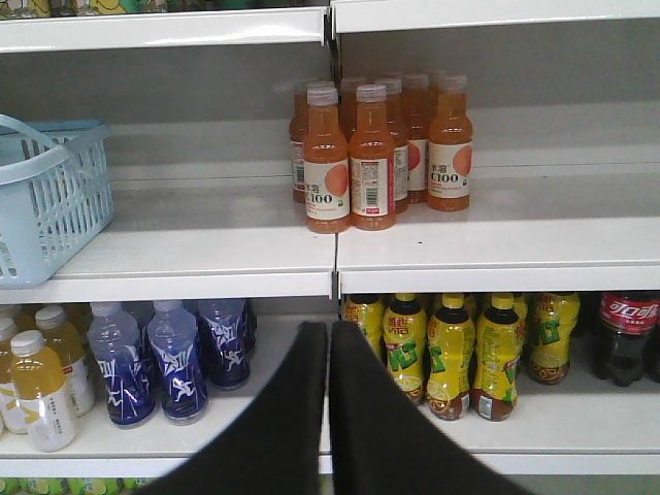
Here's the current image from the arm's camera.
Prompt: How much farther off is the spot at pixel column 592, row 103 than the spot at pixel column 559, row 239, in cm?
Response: about 19.7 centimetres

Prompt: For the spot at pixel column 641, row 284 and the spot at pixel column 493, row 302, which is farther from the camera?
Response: the spot at pixel column 493, row 302

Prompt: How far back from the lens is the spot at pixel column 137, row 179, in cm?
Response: about 96.4 centimetres

